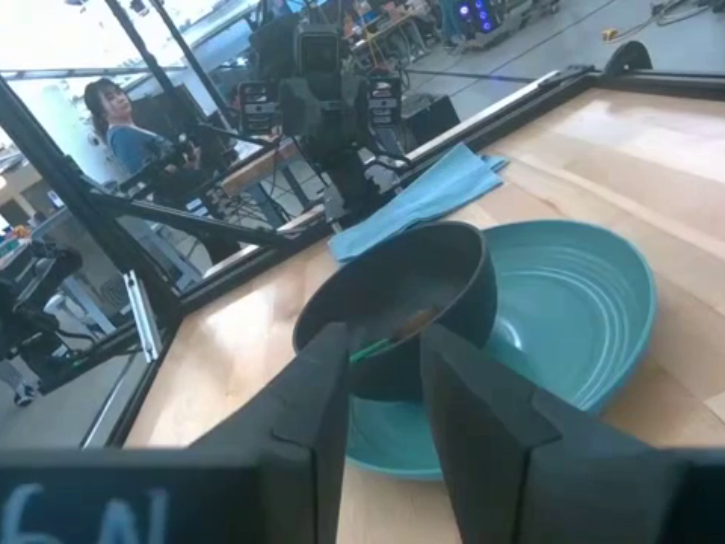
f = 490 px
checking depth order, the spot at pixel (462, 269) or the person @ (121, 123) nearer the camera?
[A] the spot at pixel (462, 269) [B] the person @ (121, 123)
[A] the spot at pixel (462, 269)
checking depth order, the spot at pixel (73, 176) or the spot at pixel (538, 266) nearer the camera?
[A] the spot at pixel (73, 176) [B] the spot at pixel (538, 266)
[B] the spot at pixel (538, 266)
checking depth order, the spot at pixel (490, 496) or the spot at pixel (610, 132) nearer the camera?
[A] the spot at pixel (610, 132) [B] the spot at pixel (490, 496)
[B] the spot at pixel (490, 496)
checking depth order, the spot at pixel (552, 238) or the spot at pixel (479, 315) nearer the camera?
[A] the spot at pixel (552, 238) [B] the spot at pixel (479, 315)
[B] the spot at pixel (479, 315)
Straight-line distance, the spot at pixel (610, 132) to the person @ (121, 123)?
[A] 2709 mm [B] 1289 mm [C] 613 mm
[A] 2709 mm
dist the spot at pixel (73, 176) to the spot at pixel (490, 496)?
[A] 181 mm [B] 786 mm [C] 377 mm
[B] 786 mm
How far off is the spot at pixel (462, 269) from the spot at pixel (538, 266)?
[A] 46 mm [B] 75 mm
[B] 75 mm
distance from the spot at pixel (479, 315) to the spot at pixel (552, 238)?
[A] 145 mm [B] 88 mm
[A] 145 mm
